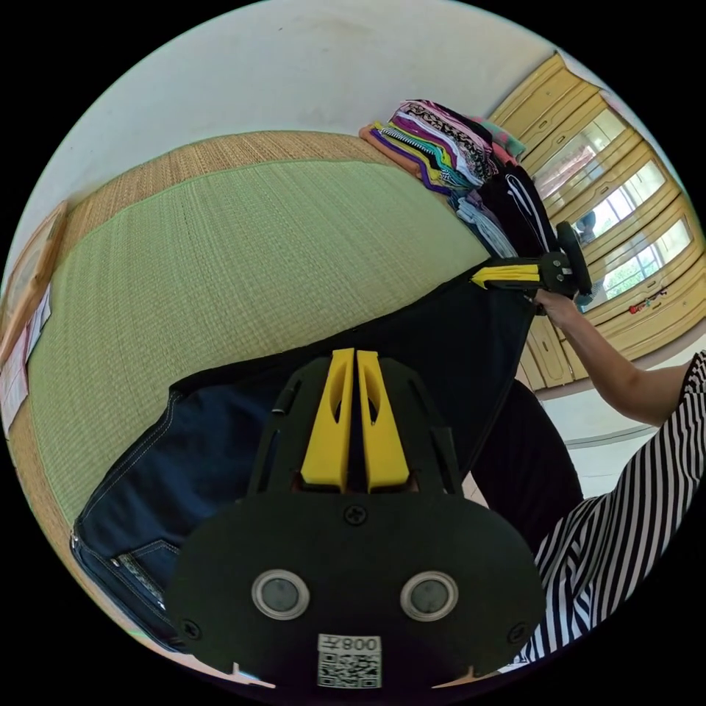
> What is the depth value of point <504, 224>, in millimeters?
It's roughly 551 millimeters from the lens.
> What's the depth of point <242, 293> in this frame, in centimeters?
Roughly 27.4 centimeters.
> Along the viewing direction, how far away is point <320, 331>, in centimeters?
It's roughly 30.4 centimeters from the lens.
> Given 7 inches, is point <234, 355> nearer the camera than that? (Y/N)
N
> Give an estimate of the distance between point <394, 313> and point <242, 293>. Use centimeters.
About 25.2 centimeters, straight-line.
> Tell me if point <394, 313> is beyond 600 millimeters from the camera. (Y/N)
N
